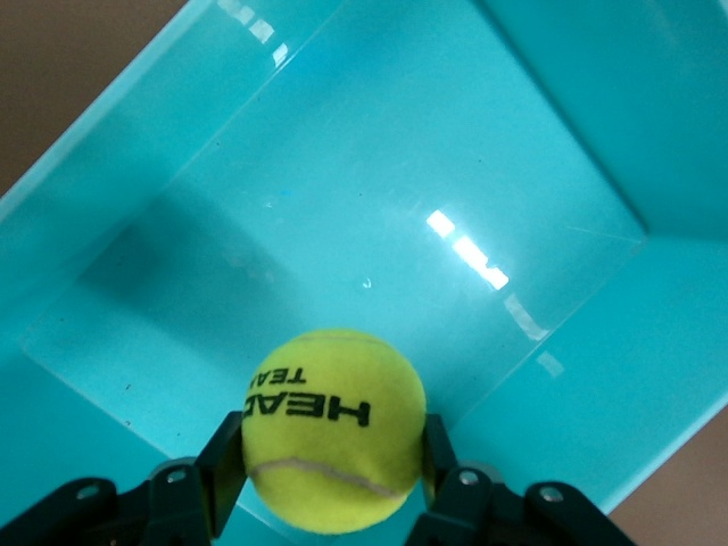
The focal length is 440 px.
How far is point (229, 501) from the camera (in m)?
0.132
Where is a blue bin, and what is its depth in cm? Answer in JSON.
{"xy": [481, 184], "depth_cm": 24.7}
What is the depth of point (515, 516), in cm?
10.4
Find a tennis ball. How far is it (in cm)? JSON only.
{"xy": [334, 412], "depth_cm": 12.3}
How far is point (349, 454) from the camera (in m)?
0.121
